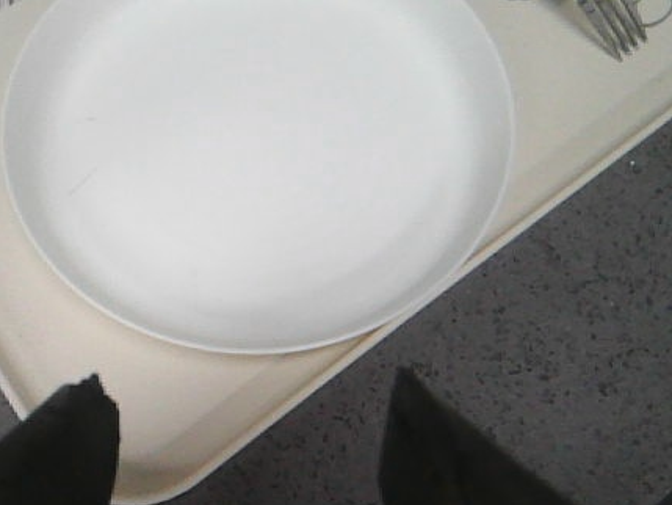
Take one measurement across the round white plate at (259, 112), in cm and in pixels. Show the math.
Real span ≈ 18.2 cm
Opposite edges: (5, 138), (511, 138)
Apparent span = 511 − 5 = 506 px
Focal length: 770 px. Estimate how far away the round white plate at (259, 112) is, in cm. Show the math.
Distance = focal length × real span ÷ apparent span = 770 × 18.2 ÷ 506 = 27.7 cm
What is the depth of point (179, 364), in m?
0.26
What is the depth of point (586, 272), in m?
0.27
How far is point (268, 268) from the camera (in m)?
0.27
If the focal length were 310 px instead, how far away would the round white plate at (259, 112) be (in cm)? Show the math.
Distance = focal length × real span ÷ apparent span = 310 × 18.2 ÷ 506 = 11.2 cm
